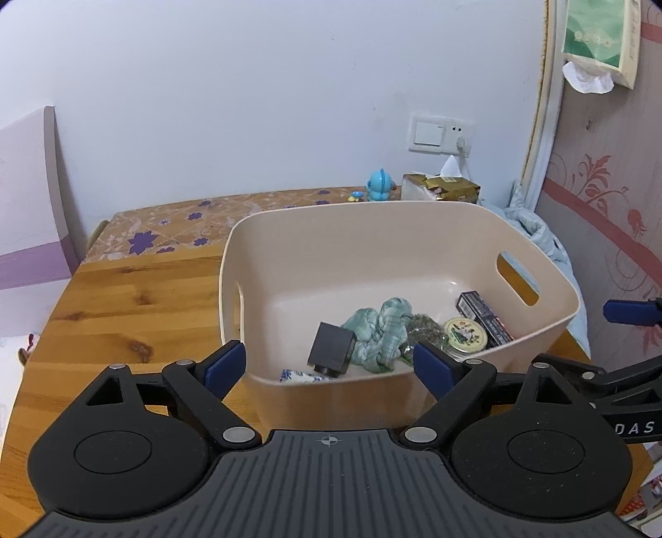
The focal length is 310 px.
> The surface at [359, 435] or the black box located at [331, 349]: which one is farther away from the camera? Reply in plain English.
That's the black box located at [331, 349].
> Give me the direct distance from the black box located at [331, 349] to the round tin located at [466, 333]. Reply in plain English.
They're about 15 cm apart.
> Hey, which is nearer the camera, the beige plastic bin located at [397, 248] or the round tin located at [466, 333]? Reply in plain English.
It's the round tin.
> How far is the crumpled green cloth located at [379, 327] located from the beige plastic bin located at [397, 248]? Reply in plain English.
My estimate is 12 cm.
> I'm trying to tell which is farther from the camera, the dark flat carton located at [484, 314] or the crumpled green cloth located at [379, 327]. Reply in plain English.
the dark flat carton
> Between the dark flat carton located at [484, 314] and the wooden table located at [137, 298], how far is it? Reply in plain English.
That's roughly 44 cm.
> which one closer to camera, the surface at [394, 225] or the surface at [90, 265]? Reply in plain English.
the surface at [394, 225]
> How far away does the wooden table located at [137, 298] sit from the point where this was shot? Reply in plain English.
About 36 cm from the camera.
